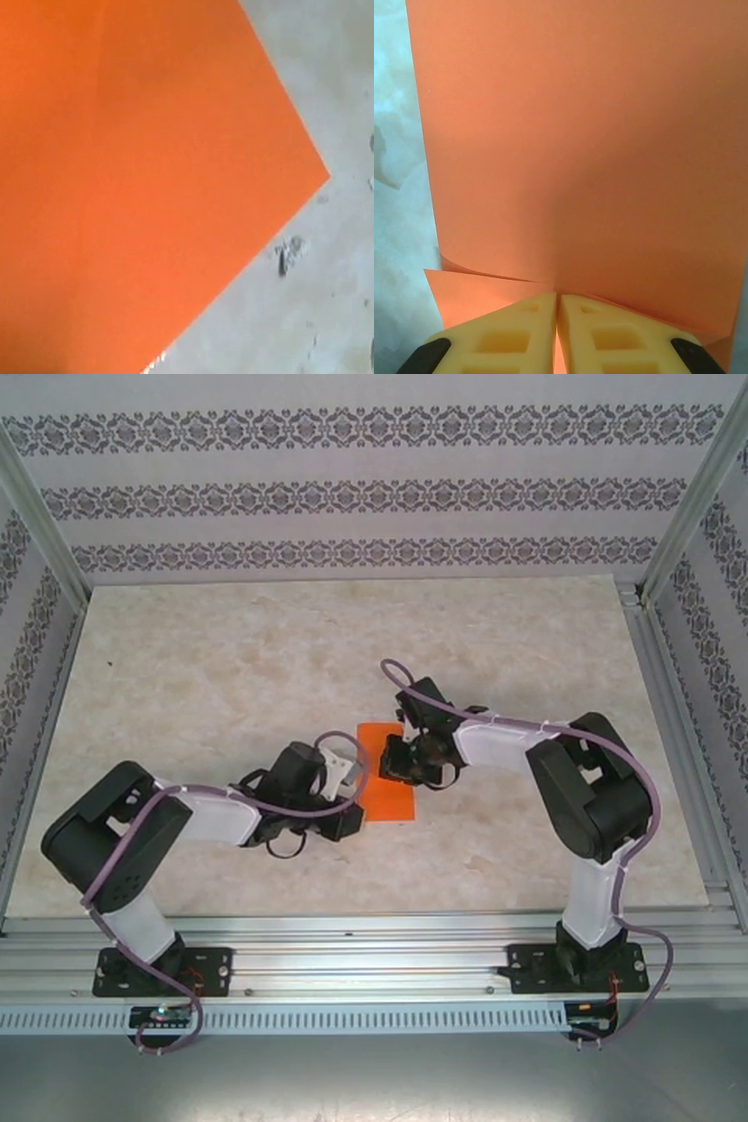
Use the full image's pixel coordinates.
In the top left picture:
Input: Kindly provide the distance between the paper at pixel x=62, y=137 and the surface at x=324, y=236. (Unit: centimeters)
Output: approx. 7.3 cm
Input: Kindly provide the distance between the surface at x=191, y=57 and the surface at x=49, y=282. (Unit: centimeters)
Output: approx. 5.8 cm
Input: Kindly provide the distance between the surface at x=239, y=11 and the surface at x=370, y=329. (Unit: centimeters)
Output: approx. 8.3 cm
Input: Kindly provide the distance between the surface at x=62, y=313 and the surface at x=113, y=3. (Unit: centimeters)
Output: approx. 6.0 cm
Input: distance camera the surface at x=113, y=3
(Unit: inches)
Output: approx. 4.5 in
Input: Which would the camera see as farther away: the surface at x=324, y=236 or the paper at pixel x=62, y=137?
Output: the surface at x=324, y=236
